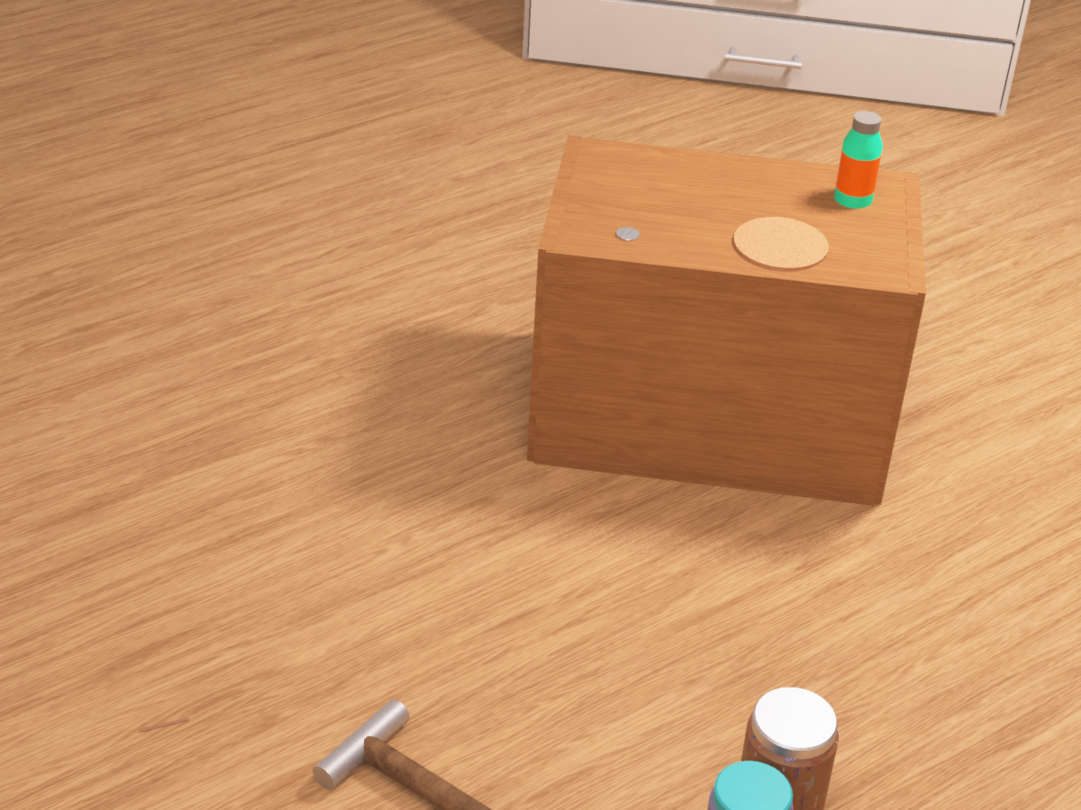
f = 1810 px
Measured in 3D, the distance from the jar @ (794,742) to the hammer @ (390,761) is 0.38 meters.
The depth of the spot at pixel (613,466) is 2.09 meters.
When the hammer @ (390,761) and the bottle @ (859,162) are compared by camera distance, the farther is the bottle.
The segment joining the spot at pixel (530,308) and the spot at pixel (645,384) has a length of 0.38 meters.
The spot at pixel (1076,32) and the coin @ (628,234) are 1.47 meters apart.
As far as I can tell, the spot at pixel (645,384) is 2.01 meters from the camera.
The spot at pixel (613,466) and the bottle @ (859,162) are 0.44 meters apart.
